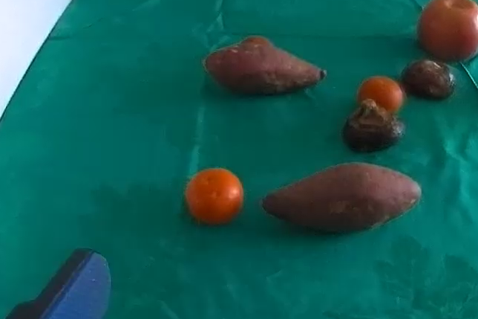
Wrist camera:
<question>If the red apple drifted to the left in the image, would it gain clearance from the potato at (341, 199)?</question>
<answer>no</answer>
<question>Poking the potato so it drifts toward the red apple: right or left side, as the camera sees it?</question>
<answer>left</answer>
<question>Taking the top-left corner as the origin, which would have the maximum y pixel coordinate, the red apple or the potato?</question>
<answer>the potato</answer>
